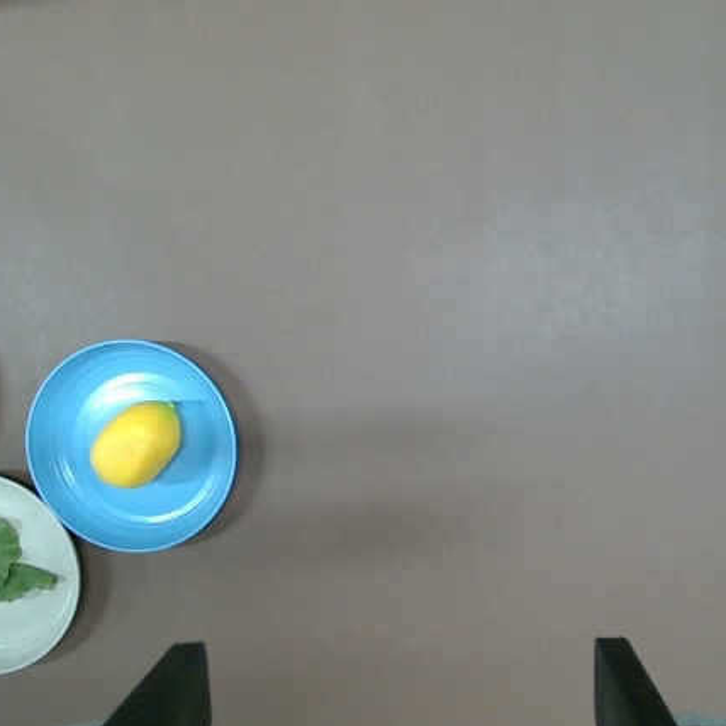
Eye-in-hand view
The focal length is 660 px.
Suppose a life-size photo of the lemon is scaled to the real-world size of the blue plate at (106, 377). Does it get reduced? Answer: No.
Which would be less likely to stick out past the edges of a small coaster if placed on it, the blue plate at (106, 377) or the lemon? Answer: The lemon.
